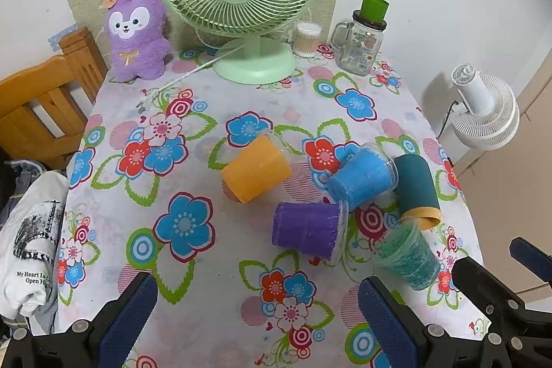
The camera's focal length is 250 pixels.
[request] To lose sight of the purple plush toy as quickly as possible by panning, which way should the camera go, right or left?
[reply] right
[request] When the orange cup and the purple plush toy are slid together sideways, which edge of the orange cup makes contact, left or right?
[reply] left
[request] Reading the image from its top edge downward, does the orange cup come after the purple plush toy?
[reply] yes
